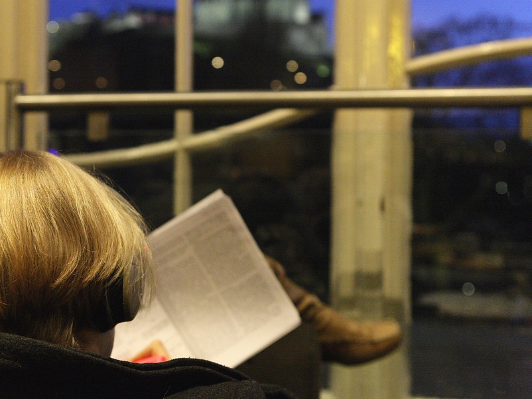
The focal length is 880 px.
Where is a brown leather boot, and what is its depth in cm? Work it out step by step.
Position in the image: (340, 327)
Edge pixels: (267, 262), (384, 354)
Size in the image = sqrt((384 - 267)**2 + (354 - 262)**2) = 149 px
Physical size ~ 34.0 cm
Depth = focal length * physical size / size in the image = 880 * 34.0 / 149 = 200.8 cm
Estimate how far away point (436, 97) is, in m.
1.89
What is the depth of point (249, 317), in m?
1.84
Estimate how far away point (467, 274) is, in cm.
198.4
